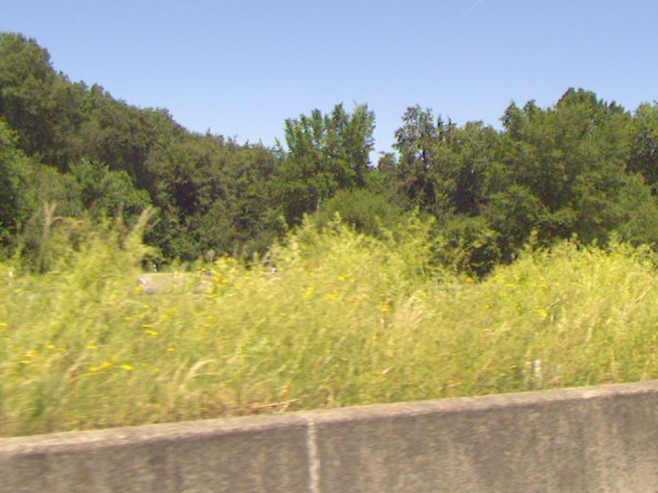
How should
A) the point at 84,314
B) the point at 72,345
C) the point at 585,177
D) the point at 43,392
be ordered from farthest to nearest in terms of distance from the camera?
the point at 585,177 > the point at 84,314 > the point at 72,345 > the point at 43,392

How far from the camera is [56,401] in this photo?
3.26 m

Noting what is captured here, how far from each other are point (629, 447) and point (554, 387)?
441 mm

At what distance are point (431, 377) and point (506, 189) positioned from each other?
53.5 metres

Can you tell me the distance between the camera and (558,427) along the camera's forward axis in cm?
395

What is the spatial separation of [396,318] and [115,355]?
5.56 ft

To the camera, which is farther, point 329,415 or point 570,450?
point 570,450

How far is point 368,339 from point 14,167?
55406 mm

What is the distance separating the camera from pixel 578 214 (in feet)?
180

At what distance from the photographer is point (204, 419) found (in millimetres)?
3166

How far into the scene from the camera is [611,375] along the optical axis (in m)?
4.37

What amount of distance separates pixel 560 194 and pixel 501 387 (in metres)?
57.7

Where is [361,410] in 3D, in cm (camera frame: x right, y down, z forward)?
(12, 56, 350)

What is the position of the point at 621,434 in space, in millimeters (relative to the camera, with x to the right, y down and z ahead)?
(1238, 762, 4193)

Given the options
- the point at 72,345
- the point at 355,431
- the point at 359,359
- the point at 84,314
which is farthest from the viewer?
the point at 84,314

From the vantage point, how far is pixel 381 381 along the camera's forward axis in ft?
12.6

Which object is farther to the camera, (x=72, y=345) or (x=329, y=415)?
(x=72, y=345)

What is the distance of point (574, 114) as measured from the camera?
55049 millimetres

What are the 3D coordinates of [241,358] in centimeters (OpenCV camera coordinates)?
(-34, 42, 381)

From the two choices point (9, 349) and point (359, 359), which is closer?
point (9, 349)

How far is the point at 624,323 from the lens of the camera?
16.9 ft

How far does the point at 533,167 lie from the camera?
55.3 metres

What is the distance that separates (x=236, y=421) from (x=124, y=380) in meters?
0.54
